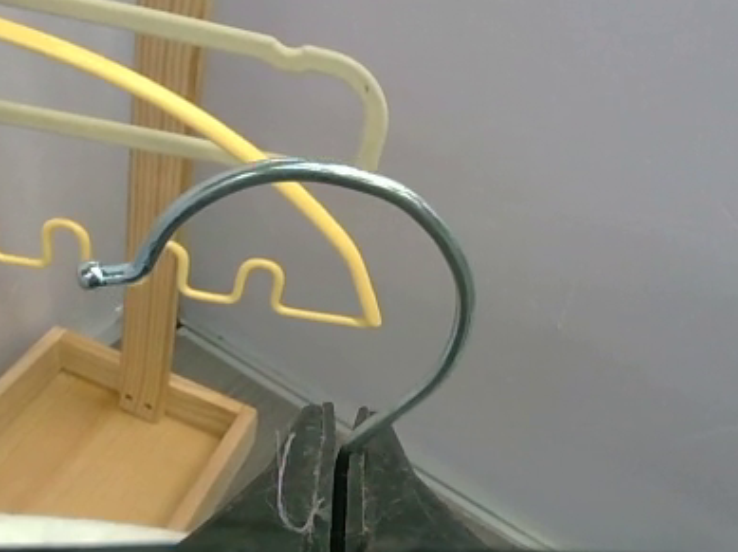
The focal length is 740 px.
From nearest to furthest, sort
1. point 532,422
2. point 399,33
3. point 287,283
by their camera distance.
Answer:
point 399,33 < point 532,422 < point 287,283

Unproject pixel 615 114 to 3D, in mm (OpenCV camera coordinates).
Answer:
(182, -118, 567)

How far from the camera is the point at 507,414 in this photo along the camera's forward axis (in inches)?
29.36

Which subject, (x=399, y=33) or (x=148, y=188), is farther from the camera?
(x=399, y=33)

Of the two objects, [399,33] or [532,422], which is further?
[532,422]

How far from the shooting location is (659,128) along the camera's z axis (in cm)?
55.5

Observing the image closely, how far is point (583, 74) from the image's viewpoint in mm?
567

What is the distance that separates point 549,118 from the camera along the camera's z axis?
593 millimetres

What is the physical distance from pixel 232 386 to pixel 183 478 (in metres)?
0.14

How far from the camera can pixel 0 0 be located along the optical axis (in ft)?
1.10

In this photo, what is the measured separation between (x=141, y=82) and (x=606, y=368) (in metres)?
0.50

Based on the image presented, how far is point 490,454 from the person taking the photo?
782 mm

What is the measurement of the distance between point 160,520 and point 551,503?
1.311 feet

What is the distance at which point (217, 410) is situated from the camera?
2.387 ft

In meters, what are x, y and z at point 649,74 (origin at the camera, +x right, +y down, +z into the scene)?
(0.198, -0.141, 0.543)

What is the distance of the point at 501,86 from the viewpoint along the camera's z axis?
601 mm

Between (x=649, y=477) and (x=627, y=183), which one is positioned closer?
(x=627, y=183)

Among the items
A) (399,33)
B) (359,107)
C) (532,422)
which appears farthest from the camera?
(532,422)

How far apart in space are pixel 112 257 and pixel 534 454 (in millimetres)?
498

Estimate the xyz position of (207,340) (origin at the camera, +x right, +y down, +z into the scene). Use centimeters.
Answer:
(-19.9, 8.0, 90.9)

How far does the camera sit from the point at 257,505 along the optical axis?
3.59 inches

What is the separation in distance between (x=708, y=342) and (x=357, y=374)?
369 millimetres

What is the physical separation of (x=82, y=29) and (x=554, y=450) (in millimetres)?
581
